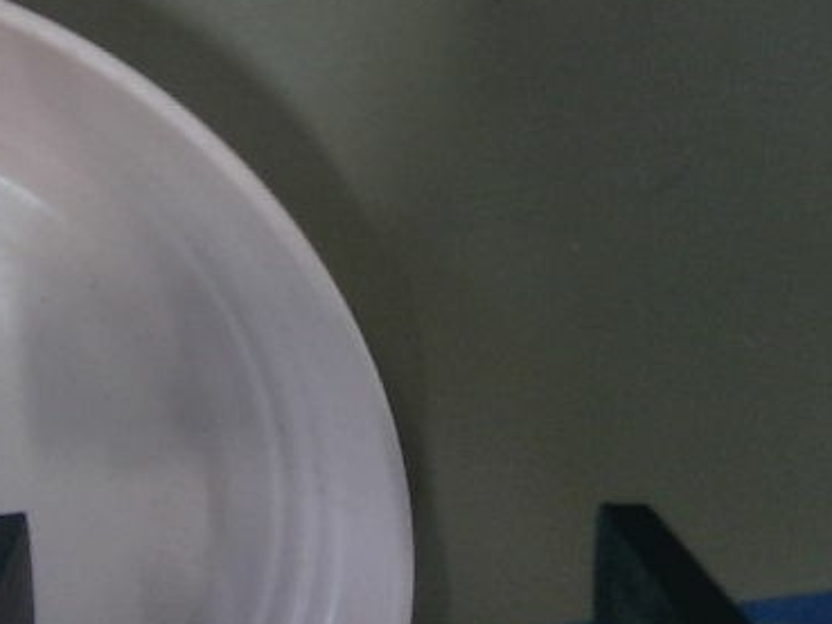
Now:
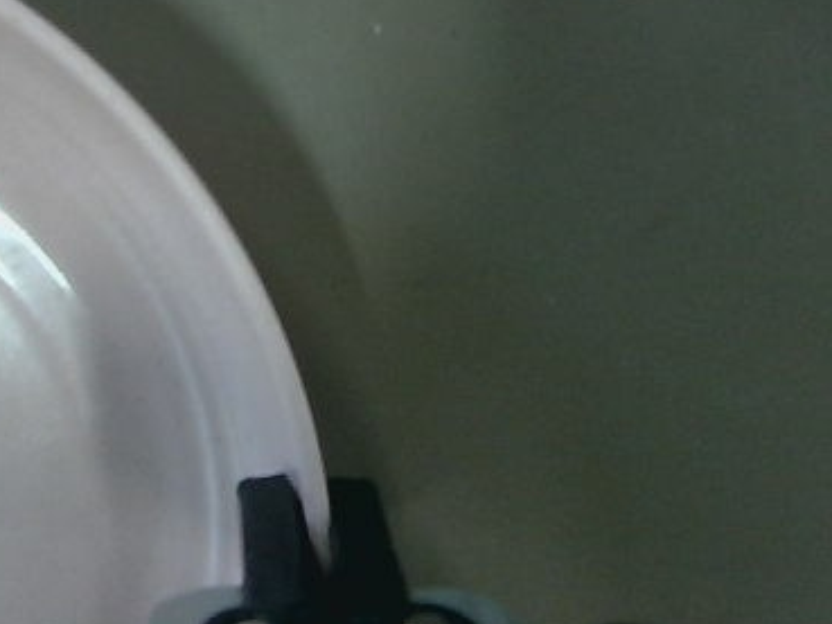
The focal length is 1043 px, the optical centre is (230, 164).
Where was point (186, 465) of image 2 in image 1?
[194, 349]
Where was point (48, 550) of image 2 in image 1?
[43, 442]
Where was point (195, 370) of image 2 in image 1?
[207, 245]
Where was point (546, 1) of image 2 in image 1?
out of view
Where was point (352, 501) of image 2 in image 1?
on the gripper
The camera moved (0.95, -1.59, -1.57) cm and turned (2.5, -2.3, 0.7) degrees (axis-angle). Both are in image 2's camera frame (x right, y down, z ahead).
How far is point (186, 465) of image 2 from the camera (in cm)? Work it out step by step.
Same point in image 1: (194, 349)
Lens distortion: small
Corrected for the turn = (194, 349) rotated by (-2.5, 2.3, -0.7) degrees = (238, 396)
Disparity in y = 396 - 465 = -69 px
Pixels from centre = 396 - 164 = 232 px
Depth = (focal length × move down - pixels from centre × move ahead) / disparity = (1043 × (-1.59) - 232 × (-1.57)) / (-69) = (-1658.37 - (-364.24)) / (-69) = -1294.13 / (-69) = 18.8 cm
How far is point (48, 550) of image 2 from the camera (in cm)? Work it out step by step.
Same point in image 1: (43, 442)
Lens distortion: small
Corrected for the turn = (43, 442) rotated by (-2.5, 2.3, -0.7) degrees = (88, 491)
Disparity in y = 491 - 550 = -59 px
Pixels from centre = 491 - 164 = 327 px
Depth = (focal length × move down - pixels from centre × move ahead) / disparity = (1043 × (-1.59) - 327 × (-1.57)) / (-59) = (-1658.37 - (-513.39)) / (-59) = -1144.98 / (-59) = 19.4 cm
